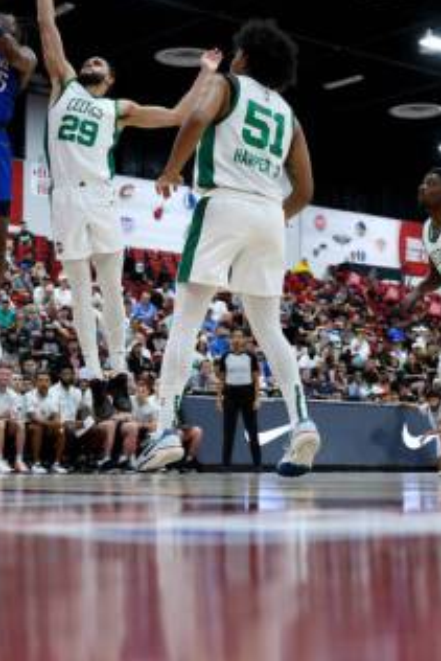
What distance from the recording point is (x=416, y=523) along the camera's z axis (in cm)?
242

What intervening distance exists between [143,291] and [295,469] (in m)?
13.0

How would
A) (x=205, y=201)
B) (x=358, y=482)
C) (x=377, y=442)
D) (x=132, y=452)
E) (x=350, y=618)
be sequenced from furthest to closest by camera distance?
(x=377, y=442)
(x=132, y=452)
(x=358, y=482)
(x=205, y=201)
(x=350, y=618)

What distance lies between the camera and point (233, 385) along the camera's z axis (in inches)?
460

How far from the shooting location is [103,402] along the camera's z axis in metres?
6.57

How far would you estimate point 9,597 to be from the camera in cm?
119

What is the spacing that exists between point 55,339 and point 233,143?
29.8 ft

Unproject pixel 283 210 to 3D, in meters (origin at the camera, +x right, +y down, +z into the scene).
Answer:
(0.25, -0.48, 5.06)

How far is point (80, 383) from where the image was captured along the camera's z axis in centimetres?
1219

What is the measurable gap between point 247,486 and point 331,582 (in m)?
3.35

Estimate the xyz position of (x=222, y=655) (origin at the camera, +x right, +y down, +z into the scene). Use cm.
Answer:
(0, 22, 83)

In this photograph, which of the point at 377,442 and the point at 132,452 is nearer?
the point at 132,452

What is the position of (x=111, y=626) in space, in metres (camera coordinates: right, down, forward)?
(-0.09, 0.23, 0.98)

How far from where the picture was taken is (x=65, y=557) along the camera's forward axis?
64.5 inches

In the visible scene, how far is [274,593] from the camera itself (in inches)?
49.7

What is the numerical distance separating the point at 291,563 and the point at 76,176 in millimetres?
4906

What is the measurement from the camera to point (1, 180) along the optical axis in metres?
5.84

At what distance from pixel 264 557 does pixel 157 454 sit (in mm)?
3234

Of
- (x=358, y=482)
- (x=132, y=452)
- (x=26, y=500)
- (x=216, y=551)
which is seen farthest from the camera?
(x=132, y=452)

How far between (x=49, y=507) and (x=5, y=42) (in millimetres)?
3433

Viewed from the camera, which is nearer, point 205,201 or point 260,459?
point 205,201

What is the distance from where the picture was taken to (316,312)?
20199 millimetres
